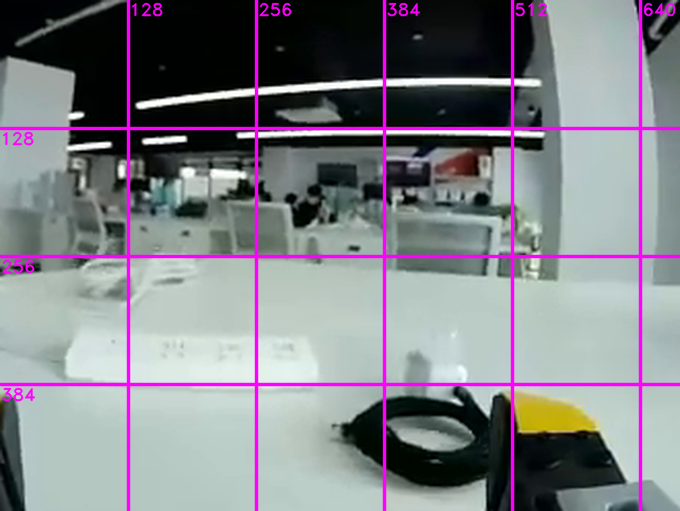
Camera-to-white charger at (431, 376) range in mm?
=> Looks like 308 millimeters.
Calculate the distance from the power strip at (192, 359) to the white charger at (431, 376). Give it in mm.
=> 183 millimeters
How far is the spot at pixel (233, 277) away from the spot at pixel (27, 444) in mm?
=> That's roughly 690 millimeters.
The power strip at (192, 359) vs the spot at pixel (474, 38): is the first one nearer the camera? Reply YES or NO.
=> YES
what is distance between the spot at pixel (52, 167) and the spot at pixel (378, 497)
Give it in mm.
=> My estimate is 4915 millimeters.
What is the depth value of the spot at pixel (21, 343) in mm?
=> Somewhere near 342 millimeters.
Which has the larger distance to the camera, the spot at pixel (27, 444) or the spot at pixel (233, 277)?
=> It's the spot at pixel (233, 277).
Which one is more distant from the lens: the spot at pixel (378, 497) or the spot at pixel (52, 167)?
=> The spot at pixel (52, 167) is further.
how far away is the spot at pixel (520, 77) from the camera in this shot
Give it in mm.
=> Estimated at 4361 millimeters.
